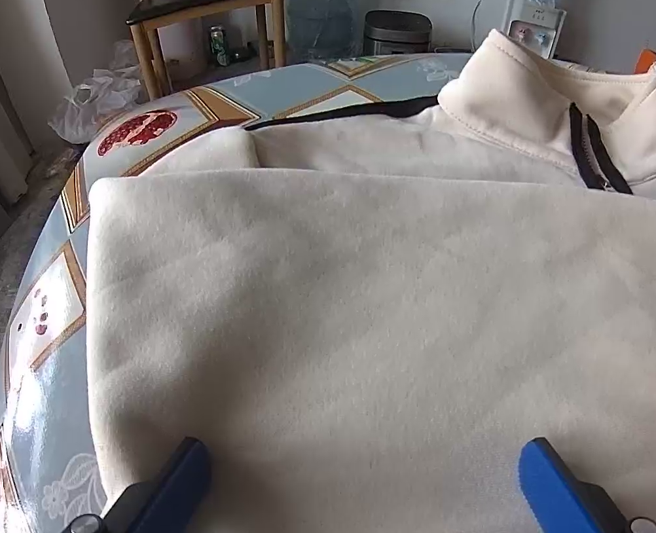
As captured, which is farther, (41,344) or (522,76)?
(522,76)

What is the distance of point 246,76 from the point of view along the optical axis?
0.973 ft

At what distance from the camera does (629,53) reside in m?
1.365

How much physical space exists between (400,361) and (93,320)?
0.357 ft

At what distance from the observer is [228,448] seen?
0.103 metres

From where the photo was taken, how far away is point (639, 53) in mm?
1350

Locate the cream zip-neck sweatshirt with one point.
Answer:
(391, 314)

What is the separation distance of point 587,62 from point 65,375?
2165 millimetres

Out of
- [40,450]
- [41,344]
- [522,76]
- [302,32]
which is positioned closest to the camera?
[40,450]

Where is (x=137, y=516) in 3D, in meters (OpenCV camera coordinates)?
(-0.041, 0.050, 0.065)

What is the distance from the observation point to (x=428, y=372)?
0.116 metres

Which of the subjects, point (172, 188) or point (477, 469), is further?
point (172, 188)

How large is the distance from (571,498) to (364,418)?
61mm

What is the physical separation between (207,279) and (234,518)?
0.262 ft

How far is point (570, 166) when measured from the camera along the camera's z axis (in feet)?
0.638

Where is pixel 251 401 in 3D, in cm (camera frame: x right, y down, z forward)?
(-2.3, 3.9, 11.2)

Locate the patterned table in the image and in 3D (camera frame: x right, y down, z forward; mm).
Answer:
(51, 301), at (-139, 11, 168)

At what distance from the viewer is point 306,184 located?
0.165 meters

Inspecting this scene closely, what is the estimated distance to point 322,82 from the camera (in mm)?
281
